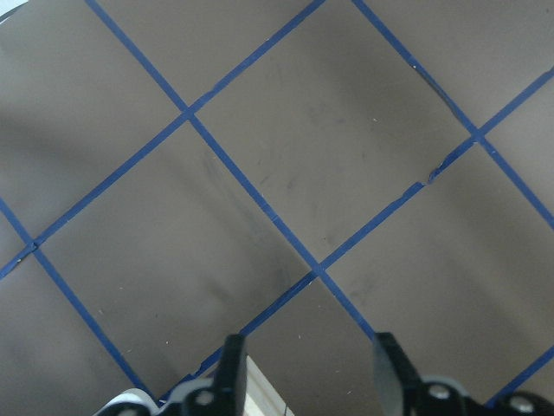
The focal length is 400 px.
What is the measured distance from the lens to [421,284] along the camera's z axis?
0.458 metres

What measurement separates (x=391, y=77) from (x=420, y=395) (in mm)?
423

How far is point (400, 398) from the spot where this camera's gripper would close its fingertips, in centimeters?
4.7

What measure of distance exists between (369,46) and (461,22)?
11.1cm

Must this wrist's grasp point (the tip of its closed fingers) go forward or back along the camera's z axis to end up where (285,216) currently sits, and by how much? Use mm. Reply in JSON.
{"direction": "forward", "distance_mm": 306}

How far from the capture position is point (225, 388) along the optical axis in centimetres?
11.7

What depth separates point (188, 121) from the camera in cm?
47.4

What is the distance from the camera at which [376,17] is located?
47.1 centimetres

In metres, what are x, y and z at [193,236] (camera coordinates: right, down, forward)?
(-0.099, 0.031, 0.469)

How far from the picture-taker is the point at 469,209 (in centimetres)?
45.9

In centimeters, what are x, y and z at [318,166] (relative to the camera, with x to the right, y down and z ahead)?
(4.7, -5.0, 46.7)

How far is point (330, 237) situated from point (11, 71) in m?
0.432

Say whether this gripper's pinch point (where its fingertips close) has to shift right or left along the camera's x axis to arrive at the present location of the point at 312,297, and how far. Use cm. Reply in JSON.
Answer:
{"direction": "right", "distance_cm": 2.7}

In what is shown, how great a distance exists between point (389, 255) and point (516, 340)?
0.171 meters

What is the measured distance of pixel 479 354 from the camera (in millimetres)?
453

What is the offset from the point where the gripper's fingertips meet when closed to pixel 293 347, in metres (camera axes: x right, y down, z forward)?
(0.005, 0.100, 0.300)

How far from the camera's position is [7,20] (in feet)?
1.591

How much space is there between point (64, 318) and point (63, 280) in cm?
4.5

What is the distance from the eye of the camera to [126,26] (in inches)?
18.91

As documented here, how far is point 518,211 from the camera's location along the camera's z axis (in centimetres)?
45.7

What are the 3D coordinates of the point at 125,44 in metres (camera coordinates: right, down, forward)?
(-0.182, -0.197, 0.480)

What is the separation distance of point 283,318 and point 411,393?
358 mm
